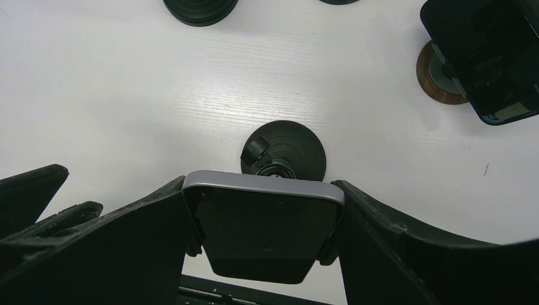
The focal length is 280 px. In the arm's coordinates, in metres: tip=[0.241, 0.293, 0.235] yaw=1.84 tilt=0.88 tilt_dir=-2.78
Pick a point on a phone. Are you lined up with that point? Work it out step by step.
Phone: at (266, 218)
Going straight down, the gripper lands at: (262, 184)
Error right in the picture ≈ 0.006 m
Error up in the picture ≈ -0.012 m
Picture right, in the arm's axes = (cos(yaw), sin(yaw)) = (cos(1.84), sin(1.84)) = (-0.266, 0.964)
Picture up, in the arm's axes = (-sin(yaw), cos(yaw)) = (-0.964, -0.266)
Move = error right × picture right + error up × picture up = 0.006 × (-0.266, 0.964) + (-0.012) × (-0.964, -0.266) = (0.010, 0.009) m
New position = tip + move = (0.241, 0.293) + (0.010, 0.009) = (0.251, 0.302) m
Distance to move = √(0.010² + 0.009²) = 0.013 m
Lined up (within 0.02 m)? 0.013 < 0.02, so yes
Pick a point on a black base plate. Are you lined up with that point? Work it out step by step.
Black base plate: at (296, 147)
Going straight down, the gripper lands at: (262, 184)
Error right in the picture ≈ 0.018 m
Error up in the picture ≈ 0.024 m
Picture right, in the arm's axes = (cos(yaw), sin(yaw)) = (cos(1.84), sin(1.84)) = (-0.266, 0.964)
Picture up, in the arm's axes = (-sin(yaw), cos(yaw)) = (-0.964, -0.266)
Move = error right × picture right + error up × picture up = 0.018 × (-0.266, 0.964) + 0.024 × (-0.964, -0.266) = (-0.028, 0.011) m
New position = tip + move = (0.241, 0.293) + (-0.028, 0.011) = (0.213, 0.304) m
Distance to move = √((-0.028)² + 0.011²) = 0.030 m
Lined up (within 0.02 m)? 0.030 ≥ 0.02, so no
